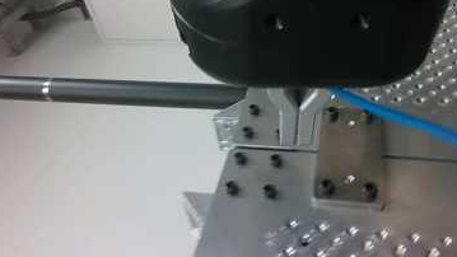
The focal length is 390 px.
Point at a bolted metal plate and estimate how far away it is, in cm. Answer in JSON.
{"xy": [350, 155], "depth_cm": 30.5}
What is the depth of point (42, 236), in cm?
111.3
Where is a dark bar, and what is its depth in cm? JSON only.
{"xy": [121, 92], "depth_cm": 45.1}
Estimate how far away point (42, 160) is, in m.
1.315
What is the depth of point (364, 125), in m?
0.329
